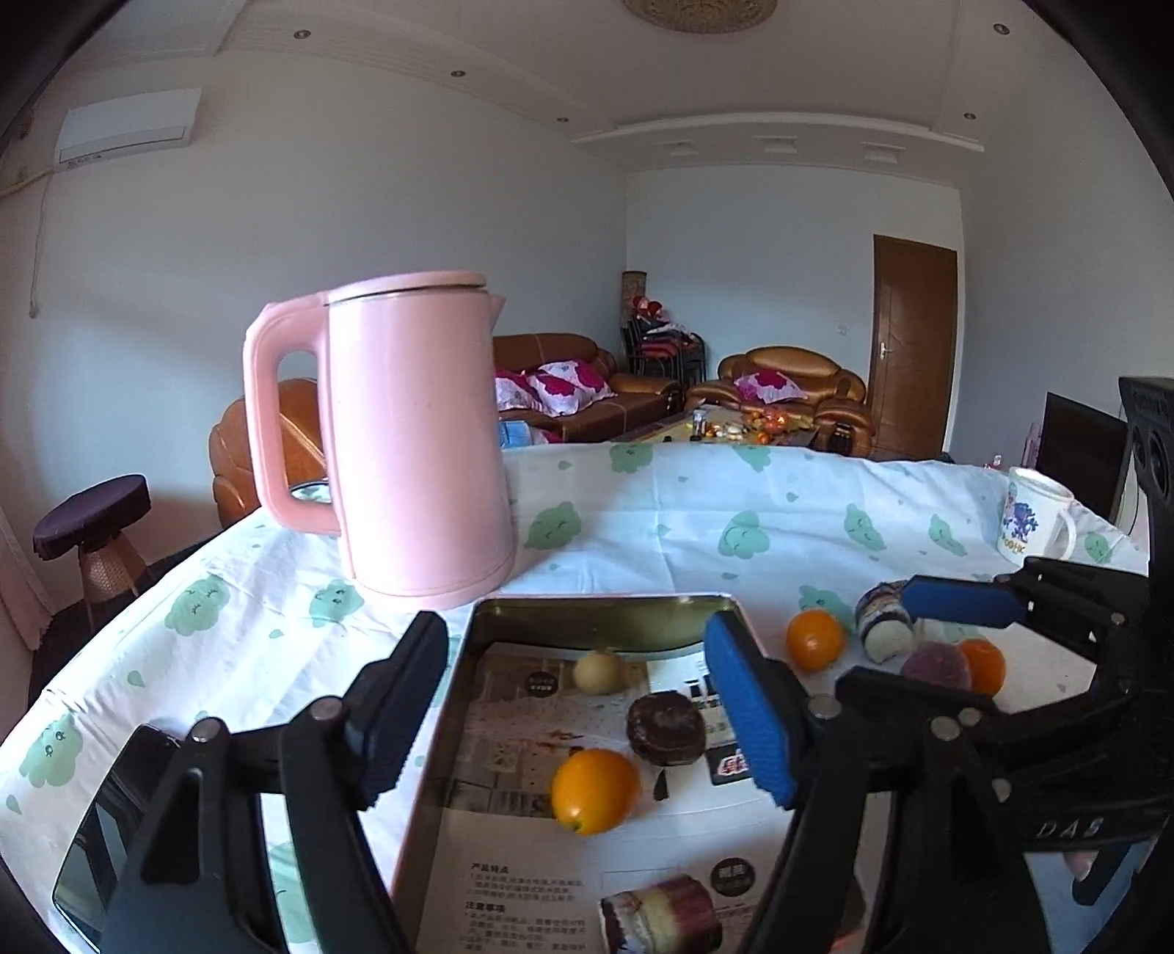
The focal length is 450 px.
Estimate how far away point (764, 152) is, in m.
2.955
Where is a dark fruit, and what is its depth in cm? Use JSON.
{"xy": [666, 726], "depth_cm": 18.2}
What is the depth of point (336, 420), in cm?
26.1
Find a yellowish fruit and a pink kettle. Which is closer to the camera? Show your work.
Yellowish fruit: pixel (599, 671), depth ≈ 22.6 cm
Pink kettle: pixel (417, 440), depth ≈ 26.9 cm
Comparison: 22.6 < 26.9
Closer: yellowish fruit
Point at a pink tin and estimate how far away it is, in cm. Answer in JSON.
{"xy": [588, 612], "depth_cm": 24.8}
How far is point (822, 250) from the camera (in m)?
3.272
